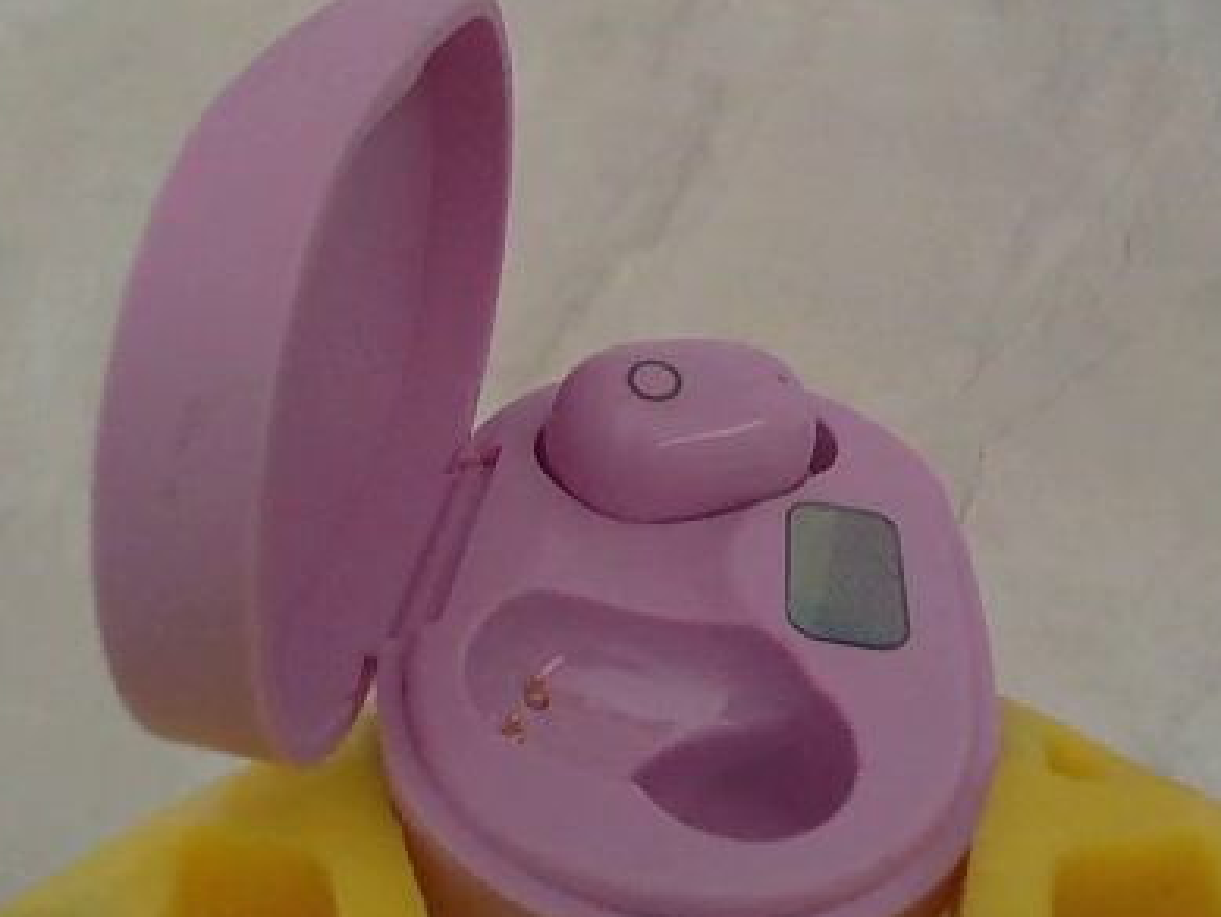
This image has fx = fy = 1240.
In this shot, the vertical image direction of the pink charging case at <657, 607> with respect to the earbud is down.
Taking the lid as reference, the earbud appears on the right side in the photo.
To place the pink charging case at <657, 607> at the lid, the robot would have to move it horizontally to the left in the image.
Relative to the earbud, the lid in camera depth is closer.
